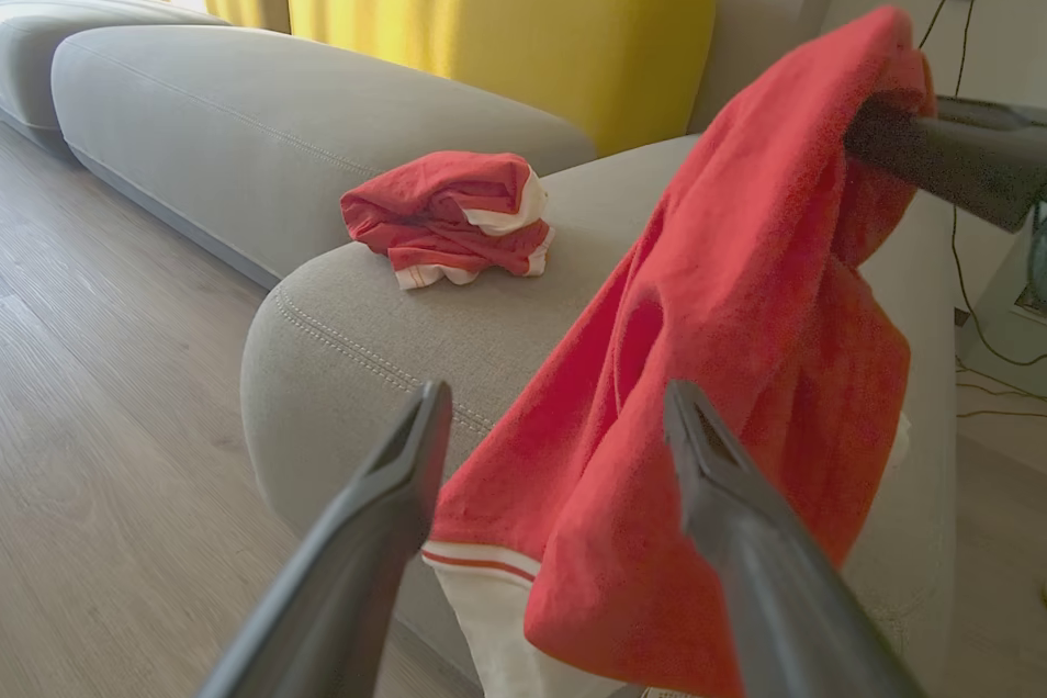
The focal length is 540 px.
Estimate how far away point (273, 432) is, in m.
0.447
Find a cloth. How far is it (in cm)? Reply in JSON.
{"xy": [446, 213], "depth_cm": 42.0}
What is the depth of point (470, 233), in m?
0.436
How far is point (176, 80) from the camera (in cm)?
91.4
